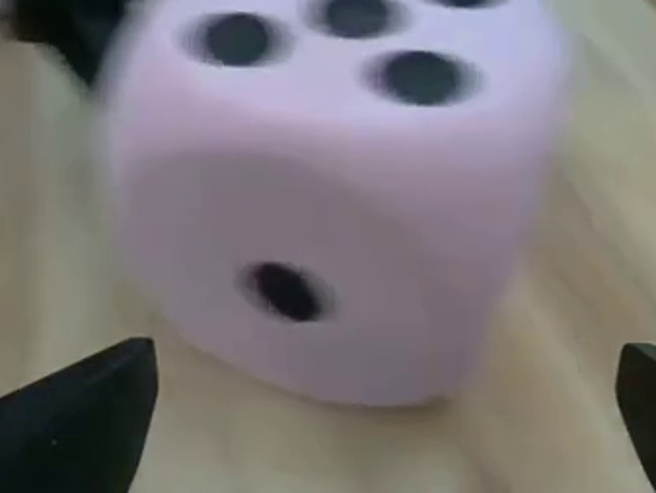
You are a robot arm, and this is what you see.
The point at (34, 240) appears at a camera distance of 7 inches.
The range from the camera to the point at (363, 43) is 4 inches.
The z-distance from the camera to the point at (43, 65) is 9 inches.
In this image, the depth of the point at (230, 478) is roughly 6 inches.
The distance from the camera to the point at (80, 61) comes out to 7 inches.
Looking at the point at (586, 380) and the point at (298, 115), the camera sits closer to the point at (298, 115).
